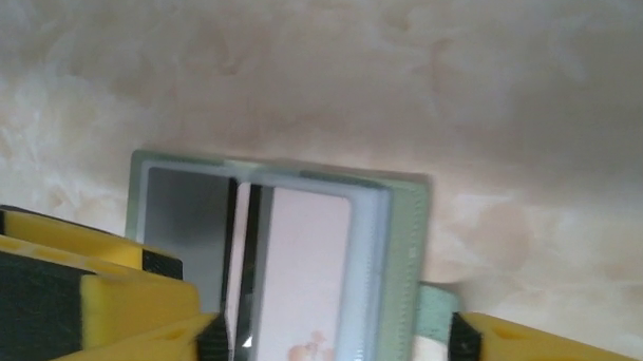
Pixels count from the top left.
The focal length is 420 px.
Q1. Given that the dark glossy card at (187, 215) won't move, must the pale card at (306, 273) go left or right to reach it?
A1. left

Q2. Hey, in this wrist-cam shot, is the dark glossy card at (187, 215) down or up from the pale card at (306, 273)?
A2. up

